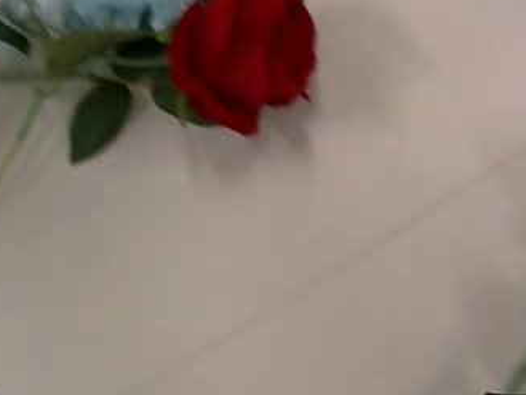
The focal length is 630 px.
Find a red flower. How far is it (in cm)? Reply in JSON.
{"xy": [251, 40], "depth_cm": 29.3}
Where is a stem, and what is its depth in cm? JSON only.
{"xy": [31, 119], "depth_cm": 41.2}
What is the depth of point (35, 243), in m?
0.381
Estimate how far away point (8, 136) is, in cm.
41.4
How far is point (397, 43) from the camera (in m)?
0.337
